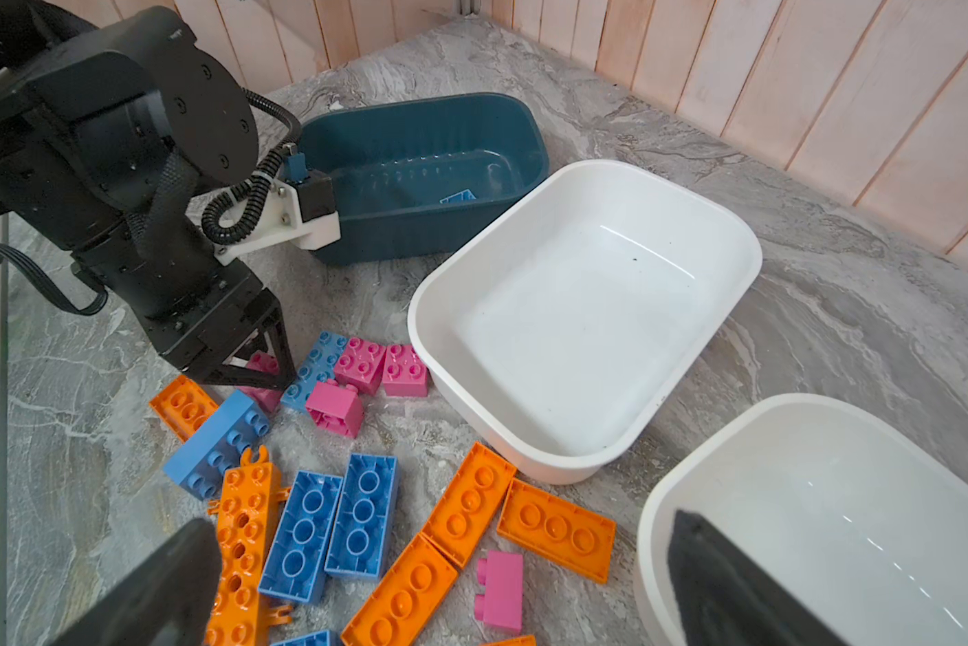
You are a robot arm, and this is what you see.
Sweeping right in the camera image, does the gripper travel away from or toward the orange brick @ 555,529? -> toward
Which way, left or right, should a helper shove the blue lego @ 358,543, as seen by the camera, so the gap between it and the gripper grows? -> left
If the orange brick @ 555,529 slid steadily rightward across the picture while the blue lego @ 358,543 stayed put, would their side-to-side gap shrink at first? -> no
